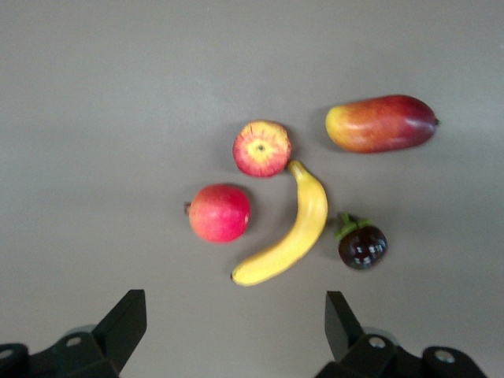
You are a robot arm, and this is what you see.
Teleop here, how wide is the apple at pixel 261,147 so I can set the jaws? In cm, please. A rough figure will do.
Somewhere near 7 centimeters.
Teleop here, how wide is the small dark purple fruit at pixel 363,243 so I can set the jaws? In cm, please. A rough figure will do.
Somewhere near 6 centimeters.
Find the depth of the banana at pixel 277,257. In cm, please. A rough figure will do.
It's roughly 41 centimeters from the lens.
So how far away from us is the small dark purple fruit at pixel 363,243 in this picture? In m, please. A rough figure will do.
0.37 meters.
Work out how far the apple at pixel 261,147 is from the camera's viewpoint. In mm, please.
Roughly 353 millimeters from the viewpoint.
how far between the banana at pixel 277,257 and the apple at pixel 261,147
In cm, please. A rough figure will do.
Somewhere around 15 centimeters.
